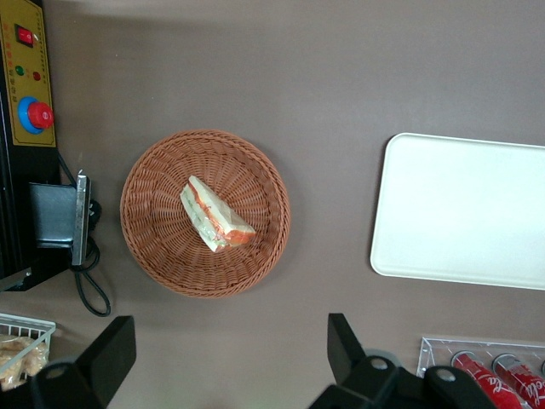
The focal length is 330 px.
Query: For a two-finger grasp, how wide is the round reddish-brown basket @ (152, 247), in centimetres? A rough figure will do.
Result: 29
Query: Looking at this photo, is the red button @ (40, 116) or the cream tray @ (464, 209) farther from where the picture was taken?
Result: cream tray
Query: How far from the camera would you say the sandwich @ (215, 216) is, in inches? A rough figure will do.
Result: 20
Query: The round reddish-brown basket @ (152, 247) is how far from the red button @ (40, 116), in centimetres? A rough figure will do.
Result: 28
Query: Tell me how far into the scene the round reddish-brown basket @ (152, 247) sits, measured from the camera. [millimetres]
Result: 601
